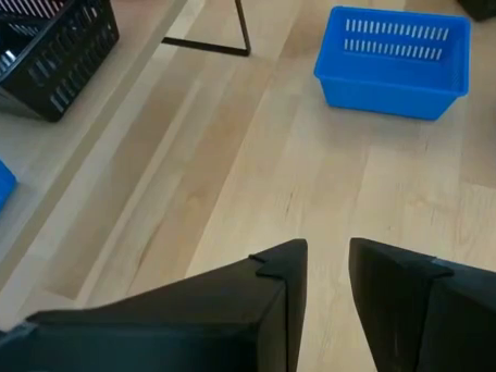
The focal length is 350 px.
Should the gripper translate right or left in the image frame to increase separation from the black basket seen at 27,47? right
Would the fingertips end up short of the black basket seen at 27,47 if the gripper moved forward exactly 10 inches? no
